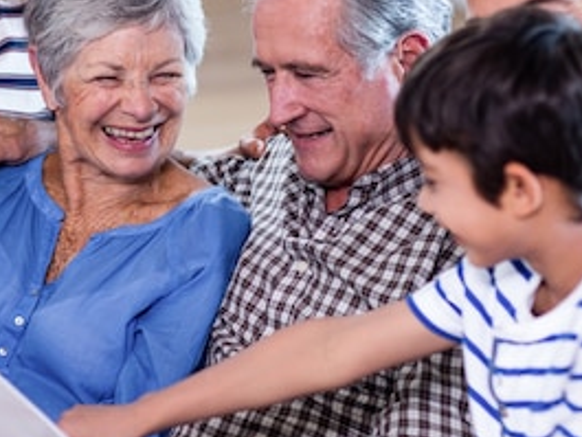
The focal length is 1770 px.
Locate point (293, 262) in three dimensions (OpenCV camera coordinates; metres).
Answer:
(0.00, 0.05, 2.07)

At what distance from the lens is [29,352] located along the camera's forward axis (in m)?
2.13

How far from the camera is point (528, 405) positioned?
1.62 metres

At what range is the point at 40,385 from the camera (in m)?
2.11

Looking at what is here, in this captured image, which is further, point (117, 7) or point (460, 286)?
point (117, 7)

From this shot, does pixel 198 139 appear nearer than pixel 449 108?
No

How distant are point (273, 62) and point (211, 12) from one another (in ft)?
13.6

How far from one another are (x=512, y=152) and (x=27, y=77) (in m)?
1.19

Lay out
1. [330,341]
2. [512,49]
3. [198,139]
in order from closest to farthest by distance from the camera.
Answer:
[512,49] → [330,341] → [198,139]

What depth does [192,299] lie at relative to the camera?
2.09m

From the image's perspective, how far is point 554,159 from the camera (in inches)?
58.9

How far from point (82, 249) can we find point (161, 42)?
0.27 metres

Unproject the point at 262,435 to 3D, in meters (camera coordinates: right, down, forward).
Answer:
(-0.03, 0.25, 2.03)

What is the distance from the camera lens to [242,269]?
6.93ft

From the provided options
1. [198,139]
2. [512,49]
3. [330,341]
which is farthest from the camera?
[198,139]

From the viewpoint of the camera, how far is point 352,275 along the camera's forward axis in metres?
2.02

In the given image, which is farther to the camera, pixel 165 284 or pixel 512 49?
pixel 165 284

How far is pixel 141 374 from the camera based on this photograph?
2.08 metres

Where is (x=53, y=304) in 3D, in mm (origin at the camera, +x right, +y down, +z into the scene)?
(-285, 103, 2119)

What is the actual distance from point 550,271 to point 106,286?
0.69 meters

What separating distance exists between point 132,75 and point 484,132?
2.30 feet

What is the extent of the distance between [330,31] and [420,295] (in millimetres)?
408

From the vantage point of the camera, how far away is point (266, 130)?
231cm
